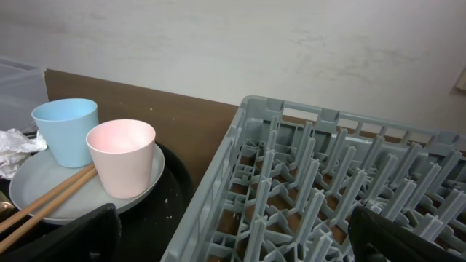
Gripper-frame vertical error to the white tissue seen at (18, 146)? The up/down move of the end effector in its own frame that lines it up with the white tissue seen at (18, 146) is 8.2 cm down.
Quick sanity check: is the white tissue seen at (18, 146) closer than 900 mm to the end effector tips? yes
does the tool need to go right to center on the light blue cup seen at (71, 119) no
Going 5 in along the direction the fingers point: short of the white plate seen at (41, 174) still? yes
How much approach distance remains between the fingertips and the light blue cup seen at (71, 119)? The approach-axis offset between the TCP and the light blue cup seen at (71, 119) is 20.6 cm.
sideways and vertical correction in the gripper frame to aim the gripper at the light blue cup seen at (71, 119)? The alignment correction needed for the light blue cup seen at (71, 119) in the gripper's frame is 20.6 cm to the left and 4.2 cm down.
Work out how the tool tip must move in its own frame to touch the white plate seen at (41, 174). The fingertips will meet the white plate seen at (41, 174) after a gripper-frame move of 26.5 cm to the left, 11.9 cm down and 19.6 cm forward.
